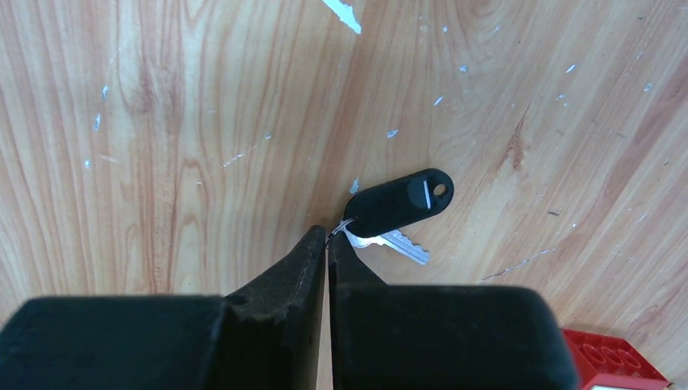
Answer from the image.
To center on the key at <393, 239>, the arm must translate right.
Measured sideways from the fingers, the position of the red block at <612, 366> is 17 centimeters right.
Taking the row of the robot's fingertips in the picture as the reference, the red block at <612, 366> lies below it.
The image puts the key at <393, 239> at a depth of 16 centimeters.
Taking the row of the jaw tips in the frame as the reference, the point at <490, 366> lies below it.
